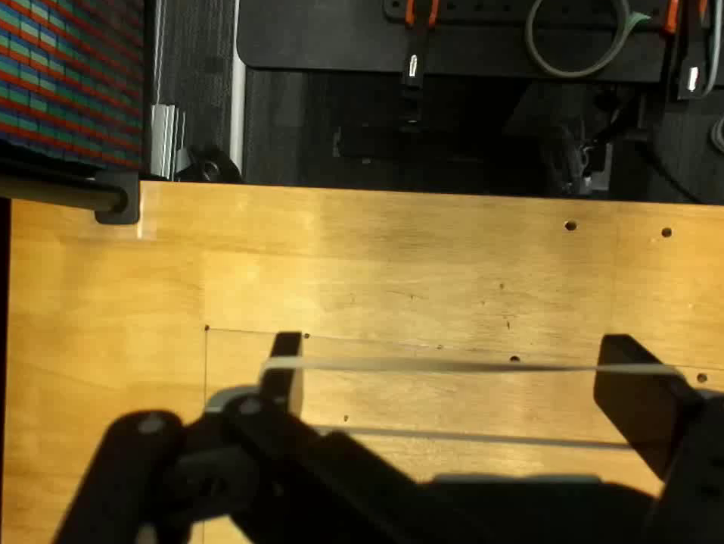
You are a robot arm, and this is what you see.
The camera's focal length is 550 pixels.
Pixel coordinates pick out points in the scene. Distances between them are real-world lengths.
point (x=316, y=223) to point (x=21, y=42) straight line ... 78.4 centimetres.
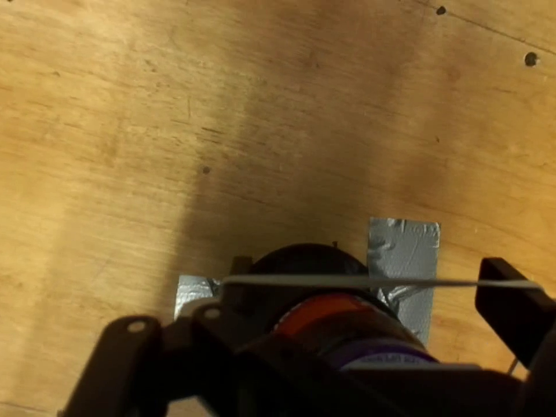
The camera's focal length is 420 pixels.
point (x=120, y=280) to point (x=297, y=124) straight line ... 14.2 centimetres.
